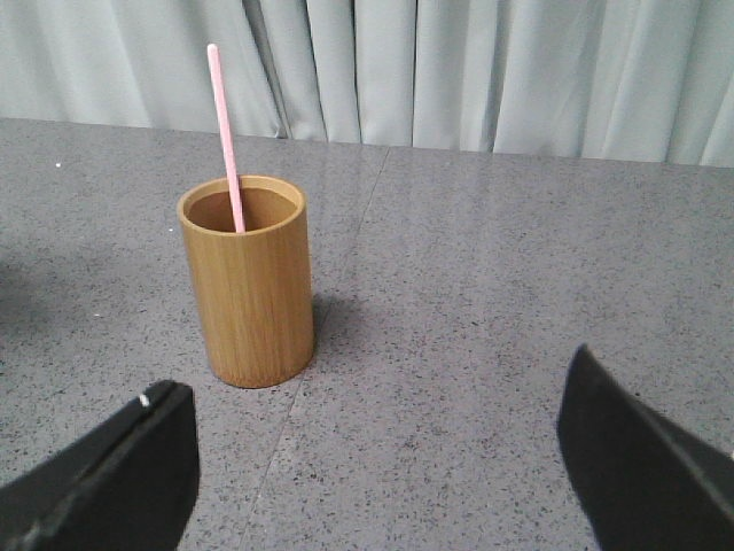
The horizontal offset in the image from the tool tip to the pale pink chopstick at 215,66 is 10cm to the left.
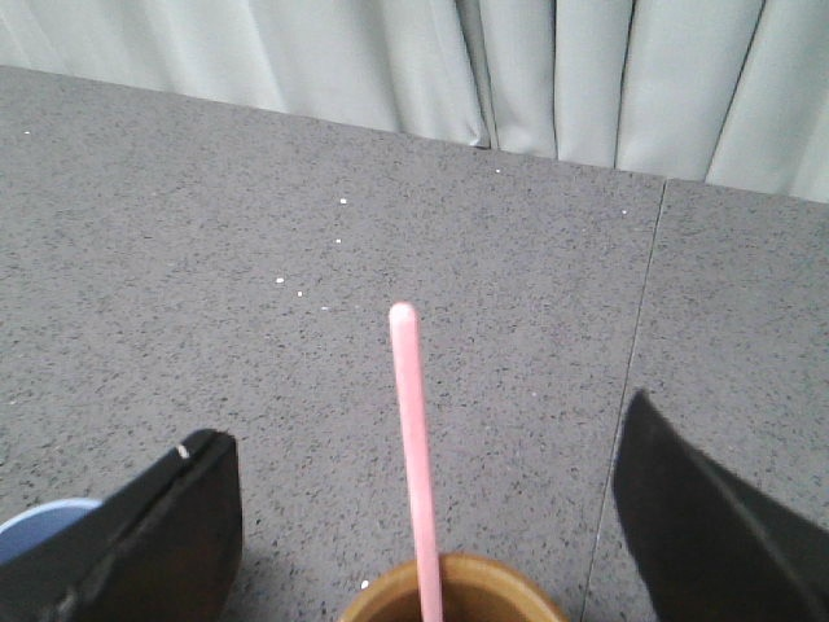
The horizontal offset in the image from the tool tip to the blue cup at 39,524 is 15cm to the left.
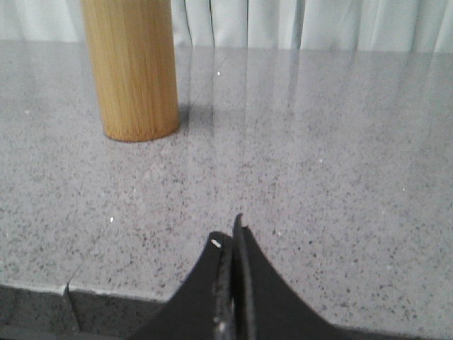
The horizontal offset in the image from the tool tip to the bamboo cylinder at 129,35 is 8cm to the left.
